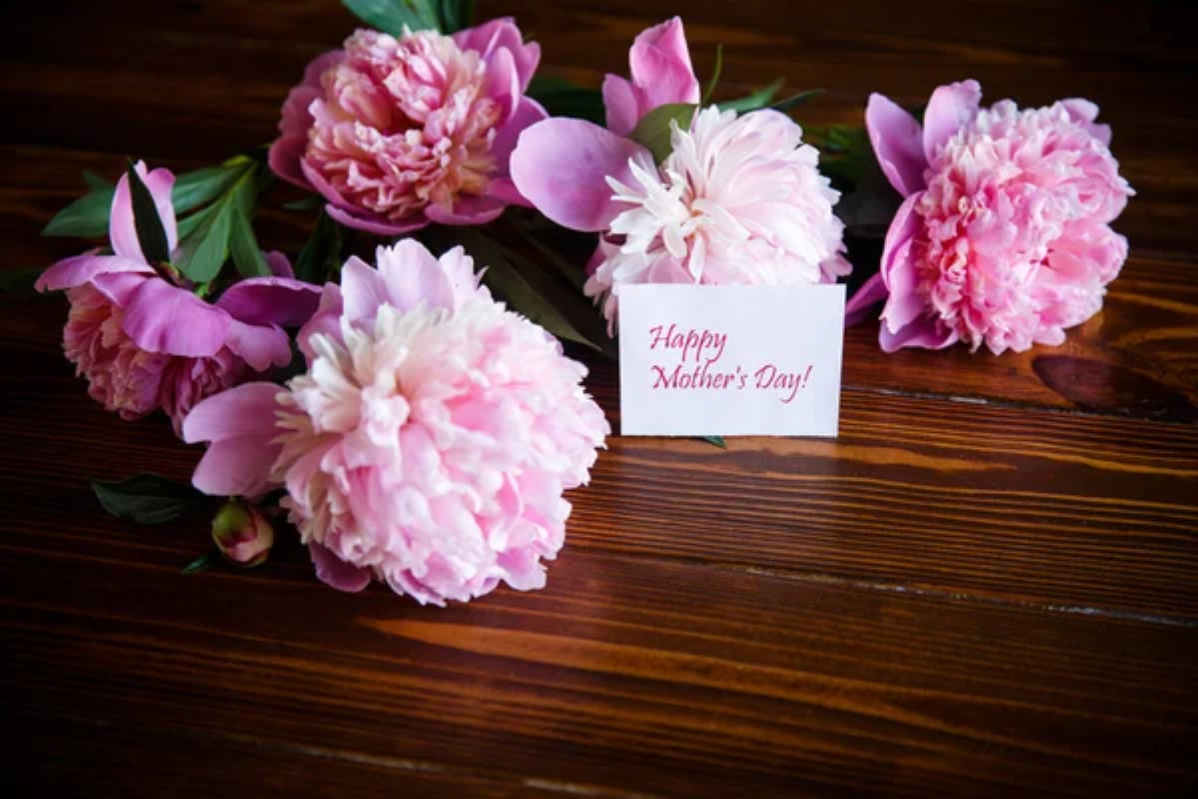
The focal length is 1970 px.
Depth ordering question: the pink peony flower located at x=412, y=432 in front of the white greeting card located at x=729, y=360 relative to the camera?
Yes.
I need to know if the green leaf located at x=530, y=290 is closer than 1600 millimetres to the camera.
Yes.
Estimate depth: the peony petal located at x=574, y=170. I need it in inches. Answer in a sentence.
The peony petal located at x=574, y=170 lies at roughly 31 inches from the camera.
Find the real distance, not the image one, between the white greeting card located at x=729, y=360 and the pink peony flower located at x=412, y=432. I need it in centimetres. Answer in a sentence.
The vector from the white greeting card located at x=729, y=360 to the pink peony flower located at x=412, y=432 has a length of 17 centimetres.
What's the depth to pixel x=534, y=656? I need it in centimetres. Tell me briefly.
The depth of pixel x=534, y=656 is 75 centimetres.
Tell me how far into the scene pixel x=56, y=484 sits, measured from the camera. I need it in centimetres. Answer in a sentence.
Seen from the camera, pixel x=56, y=484 lies at a depth of 82 centimetres.
